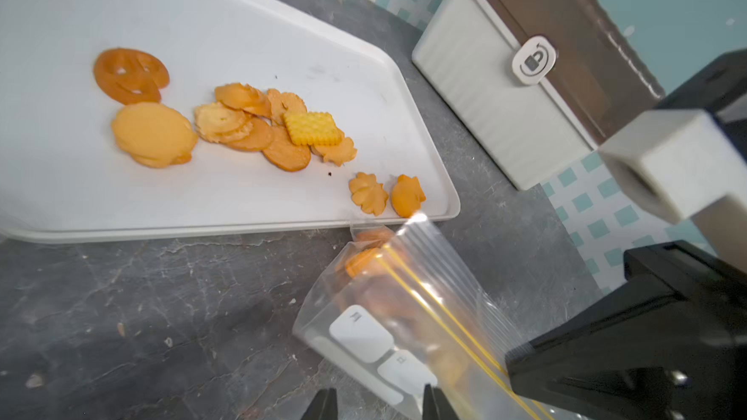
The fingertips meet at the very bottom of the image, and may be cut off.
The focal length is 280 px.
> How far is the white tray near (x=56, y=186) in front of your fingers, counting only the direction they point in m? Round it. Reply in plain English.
0.08 m along the approach axis.
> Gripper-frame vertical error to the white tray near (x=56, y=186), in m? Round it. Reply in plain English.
Move the gripper 0.05 m up.
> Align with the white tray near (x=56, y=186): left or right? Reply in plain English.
Left for the white tray near (x=56, y=186).
